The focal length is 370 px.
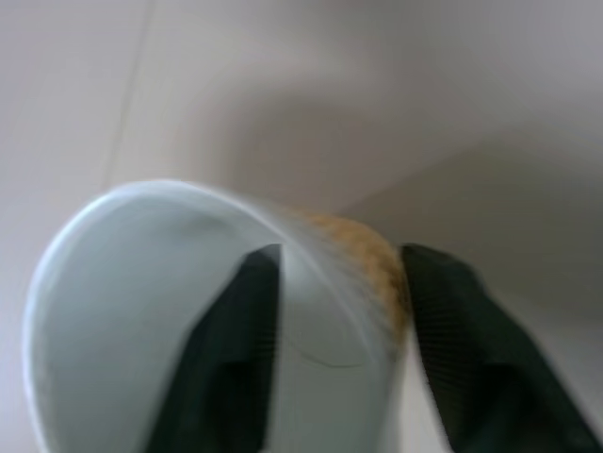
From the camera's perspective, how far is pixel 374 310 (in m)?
0.077

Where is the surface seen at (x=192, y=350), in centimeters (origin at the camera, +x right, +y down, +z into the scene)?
(-1.9, 2.2, 6.5)

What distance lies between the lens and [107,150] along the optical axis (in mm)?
220

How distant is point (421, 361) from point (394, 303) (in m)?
0.015

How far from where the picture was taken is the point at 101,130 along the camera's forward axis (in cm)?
22.1

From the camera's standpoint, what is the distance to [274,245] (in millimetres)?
85

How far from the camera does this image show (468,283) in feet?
0.240

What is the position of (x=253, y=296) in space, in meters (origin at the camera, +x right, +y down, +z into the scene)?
(-0.009, 0.013, 0.071)

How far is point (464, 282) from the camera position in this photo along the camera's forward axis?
7.3 cm

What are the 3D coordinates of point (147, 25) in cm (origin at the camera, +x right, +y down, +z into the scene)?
(-8.3, -10.9, 19.8)

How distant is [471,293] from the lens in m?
0.071

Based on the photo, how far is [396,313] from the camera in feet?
0.275

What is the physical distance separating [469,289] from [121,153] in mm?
206

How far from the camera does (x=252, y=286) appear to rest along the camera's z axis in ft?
0.241
